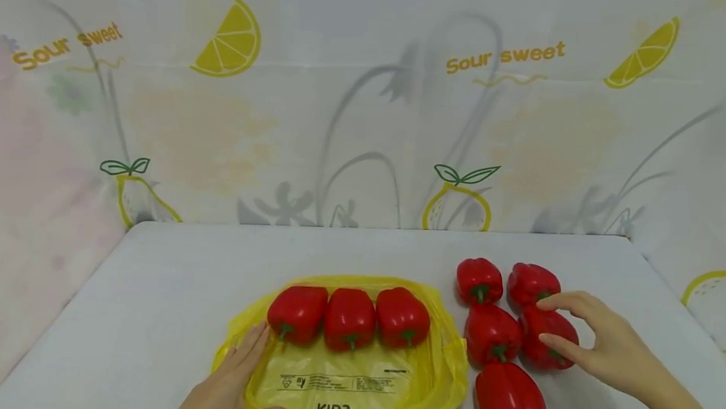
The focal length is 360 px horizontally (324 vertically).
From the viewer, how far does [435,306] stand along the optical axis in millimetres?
494

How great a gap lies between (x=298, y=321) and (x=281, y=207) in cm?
26.1

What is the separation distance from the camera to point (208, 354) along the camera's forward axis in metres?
0.498

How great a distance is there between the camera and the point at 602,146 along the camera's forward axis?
22.68 inches

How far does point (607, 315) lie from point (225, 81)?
0.582m

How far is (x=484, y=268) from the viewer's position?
564mm

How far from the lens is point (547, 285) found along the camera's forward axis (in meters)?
0.532

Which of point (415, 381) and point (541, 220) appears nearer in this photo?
point (415, 381)

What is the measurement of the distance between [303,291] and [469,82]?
417 millimetres

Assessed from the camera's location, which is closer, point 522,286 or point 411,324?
point 411,324

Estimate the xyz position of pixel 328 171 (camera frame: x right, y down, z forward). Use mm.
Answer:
(-58, -64, 628)

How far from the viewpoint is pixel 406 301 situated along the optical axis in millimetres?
515

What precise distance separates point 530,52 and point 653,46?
177mm

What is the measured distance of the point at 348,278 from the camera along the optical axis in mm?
550

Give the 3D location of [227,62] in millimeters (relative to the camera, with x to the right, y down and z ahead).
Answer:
(-185, -217, 500)

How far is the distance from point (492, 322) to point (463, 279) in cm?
8.5

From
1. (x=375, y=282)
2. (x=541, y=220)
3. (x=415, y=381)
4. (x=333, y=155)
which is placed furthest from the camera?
(x=541, y=220)

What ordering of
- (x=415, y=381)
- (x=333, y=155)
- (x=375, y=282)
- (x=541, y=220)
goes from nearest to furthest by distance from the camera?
(x=415, y=381), (x=375, y=282), (x=333, y=155), (x=541, y=220)

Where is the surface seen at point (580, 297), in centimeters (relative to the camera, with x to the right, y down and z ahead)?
(25.4, 12.0, 41.2)

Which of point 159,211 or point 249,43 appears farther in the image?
point 159,211

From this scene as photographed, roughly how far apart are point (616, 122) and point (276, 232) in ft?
2.026

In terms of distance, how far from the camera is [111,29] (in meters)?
0.482

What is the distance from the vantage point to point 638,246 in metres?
0.661
